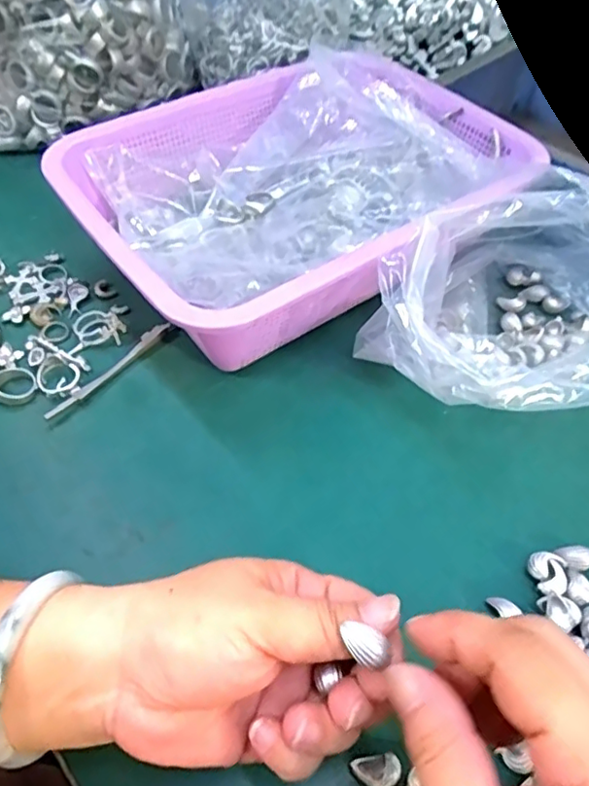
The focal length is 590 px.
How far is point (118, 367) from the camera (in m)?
0.382
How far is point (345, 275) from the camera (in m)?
0.388
